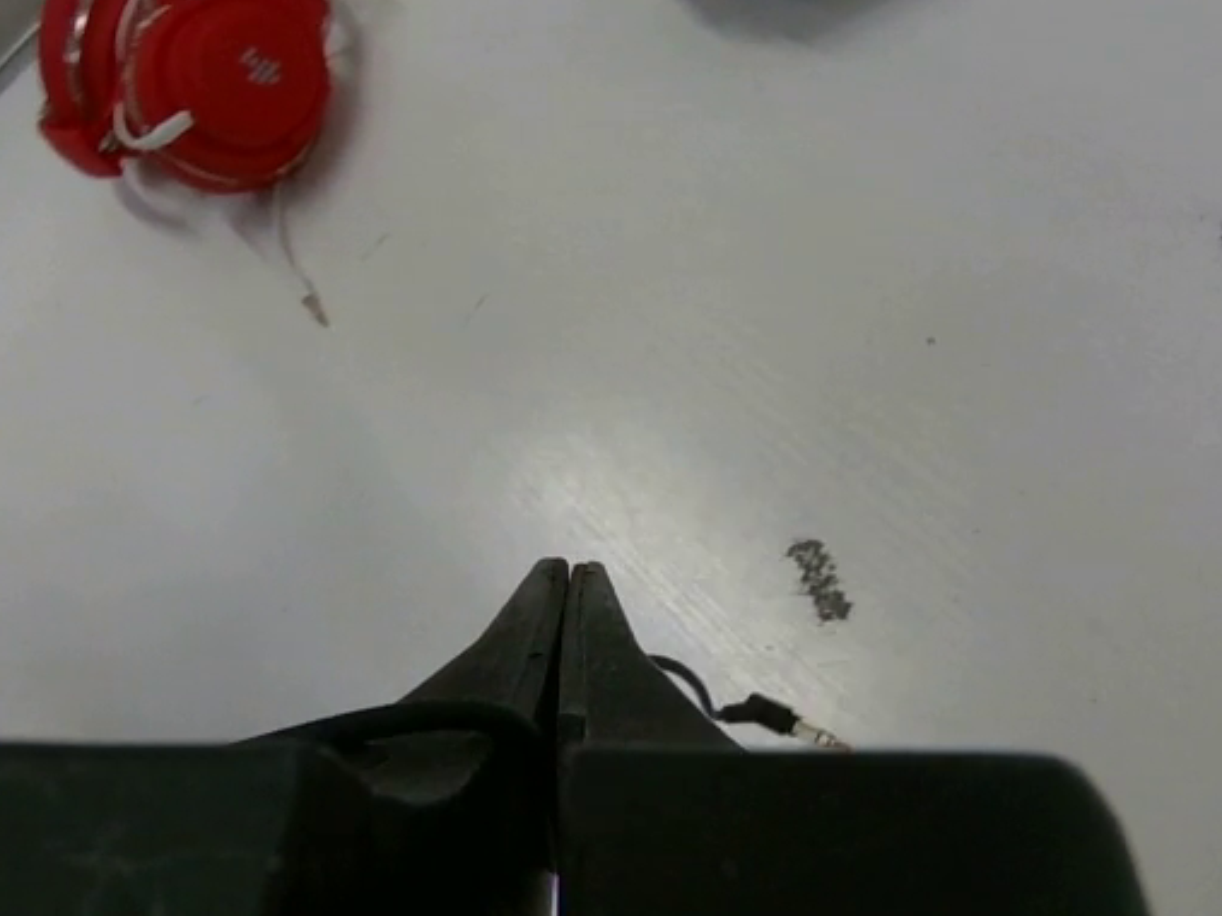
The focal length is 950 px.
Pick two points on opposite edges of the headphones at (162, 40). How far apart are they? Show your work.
True span ~ 12.7 cm
Endpoints: (39, 40), (324, 40)
Apparent span = 324 - 39 = 285 px
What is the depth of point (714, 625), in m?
0.304
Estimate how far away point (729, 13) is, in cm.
38.7
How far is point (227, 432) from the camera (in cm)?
40.0
